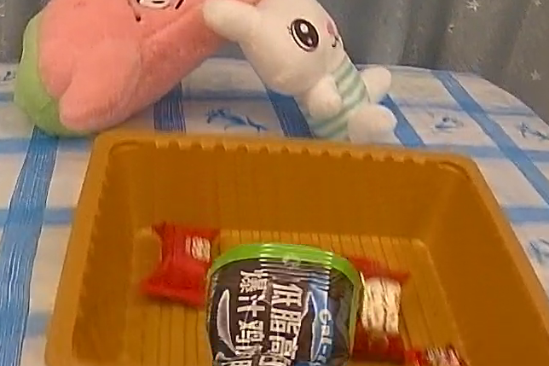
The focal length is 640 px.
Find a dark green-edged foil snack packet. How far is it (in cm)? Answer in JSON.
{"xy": [282, 303], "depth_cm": 17.2}
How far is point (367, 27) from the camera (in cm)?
76.0
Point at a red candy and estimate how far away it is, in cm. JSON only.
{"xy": [178, 275], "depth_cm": 39.8}
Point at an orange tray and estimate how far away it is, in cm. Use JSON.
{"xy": [424, 214], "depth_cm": 46.7}
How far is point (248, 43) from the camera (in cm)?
50.2
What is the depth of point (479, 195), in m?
0.422
